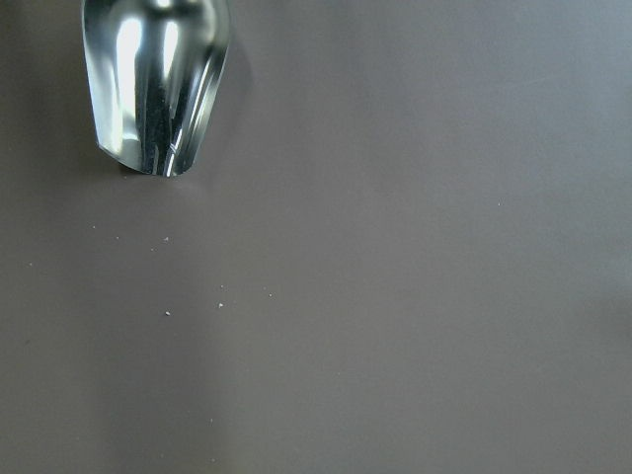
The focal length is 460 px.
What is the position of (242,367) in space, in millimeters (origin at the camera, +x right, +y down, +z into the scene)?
(-56, 99, 340)

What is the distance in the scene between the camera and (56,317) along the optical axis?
1.104 ft

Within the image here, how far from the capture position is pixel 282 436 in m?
0.343

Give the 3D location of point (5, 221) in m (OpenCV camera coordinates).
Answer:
(-0.228, -0.010, 0.333)

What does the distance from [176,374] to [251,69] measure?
23.1cm

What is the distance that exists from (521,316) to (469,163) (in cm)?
12.1

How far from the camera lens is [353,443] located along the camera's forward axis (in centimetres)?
34.4

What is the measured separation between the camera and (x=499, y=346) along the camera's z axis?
343 millimetres

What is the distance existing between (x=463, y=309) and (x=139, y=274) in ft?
0.793

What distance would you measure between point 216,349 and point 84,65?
22.8 centimetres

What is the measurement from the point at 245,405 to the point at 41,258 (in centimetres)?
18.5

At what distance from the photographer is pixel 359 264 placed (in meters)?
0.339

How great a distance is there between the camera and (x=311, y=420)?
34.3cm

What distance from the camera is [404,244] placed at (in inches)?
13.33

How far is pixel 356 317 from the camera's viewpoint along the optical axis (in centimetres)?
34.0

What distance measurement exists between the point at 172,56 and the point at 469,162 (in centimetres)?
22.2

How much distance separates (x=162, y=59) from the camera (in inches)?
12.07

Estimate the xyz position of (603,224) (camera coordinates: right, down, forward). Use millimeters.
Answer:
(214, -8, 340)
